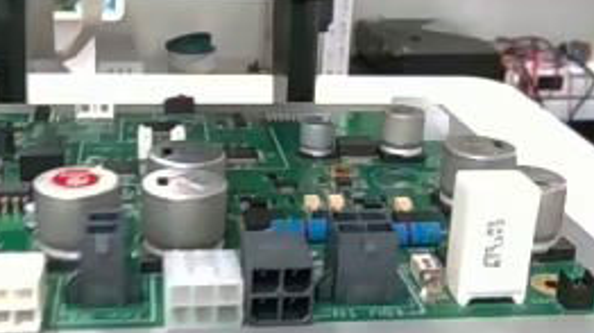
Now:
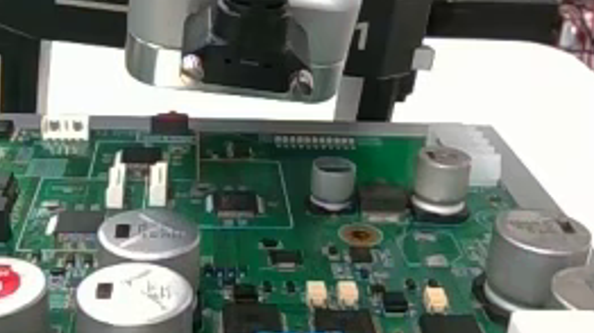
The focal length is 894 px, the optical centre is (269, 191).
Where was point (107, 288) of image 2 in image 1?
[164, 180]
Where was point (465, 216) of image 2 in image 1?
[423, 157]
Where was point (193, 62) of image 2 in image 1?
moved
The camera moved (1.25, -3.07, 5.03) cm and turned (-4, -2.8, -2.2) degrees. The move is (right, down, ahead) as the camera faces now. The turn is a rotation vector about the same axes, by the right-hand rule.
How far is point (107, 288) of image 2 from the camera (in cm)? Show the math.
Match in image 1: (164, 180)
Lens distortion: small
Corrected for the turn = (164, 180) rotated by (4, 2.8, 2.2) degrees = (209, 114)
Disparity in y = 114 - 288 = -174 px
Pixels from centre = 114 - 191 = -77 px
Depth = (focal length · move down - pixels from centre · move ahead) / disparity = (894 · (-3.07) - (-77) · 5.03) / (-174) = (-2744.58 - (-387.31)) / (-174) = -2357.27 / (-174) = 13.5 cm
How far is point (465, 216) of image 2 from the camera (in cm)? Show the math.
Match in image 1: (423, 157)
Lens distortion: small
Corrected for the turn = (423, 157) rotated by (4, 2.8, 2.2) degrees = (472, 100)
Disparity in y = 100 - 216 = -116 px
Pixels from centre = 100 - 191 = -91 px
Depth = (focal length · move down - pixels from centre · move ahead) / disparity = (894 · (-3.07) - (-91) · 5.03) / (-116) = (-2744.58 - (-457.73)) / (-116) = -2286.85 / (-116) = 19.7 cm
